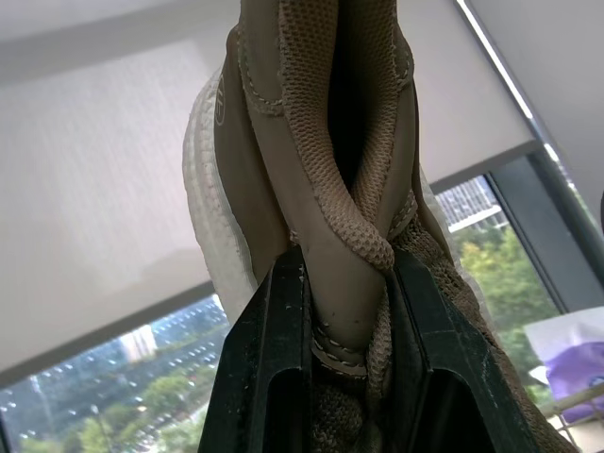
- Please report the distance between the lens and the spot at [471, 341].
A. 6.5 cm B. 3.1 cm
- A.
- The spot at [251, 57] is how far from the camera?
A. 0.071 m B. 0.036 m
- A.
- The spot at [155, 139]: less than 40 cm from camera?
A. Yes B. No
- B.
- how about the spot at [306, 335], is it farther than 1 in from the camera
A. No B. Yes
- B.
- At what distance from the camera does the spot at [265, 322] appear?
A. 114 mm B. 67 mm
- B.
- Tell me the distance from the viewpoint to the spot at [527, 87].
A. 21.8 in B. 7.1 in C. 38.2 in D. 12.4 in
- C.
